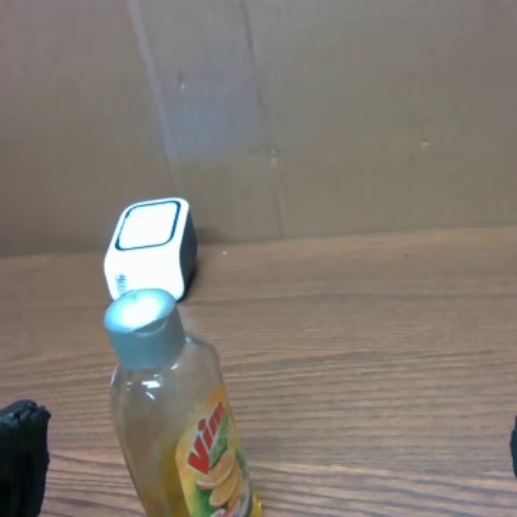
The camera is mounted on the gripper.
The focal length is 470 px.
How far forward is the yellow dish-soap bottle, measured from the fingertips along where the gripper points? [cm]
9.2
Estimate how far the yellow dish-soap bottle sits to the left or right of the gripper tips. [cm]
5.5 left
